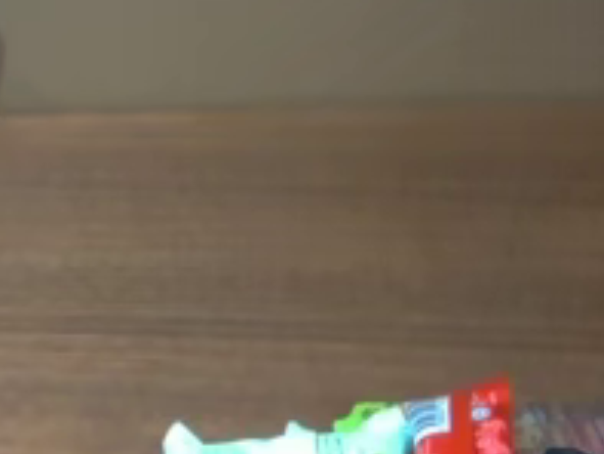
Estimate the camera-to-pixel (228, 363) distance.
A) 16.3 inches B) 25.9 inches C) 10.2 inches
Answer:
A
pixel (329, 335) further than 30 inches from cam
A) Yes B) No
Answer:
B
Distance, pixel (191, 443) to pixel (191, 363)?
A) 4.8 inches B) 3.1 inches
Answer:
B
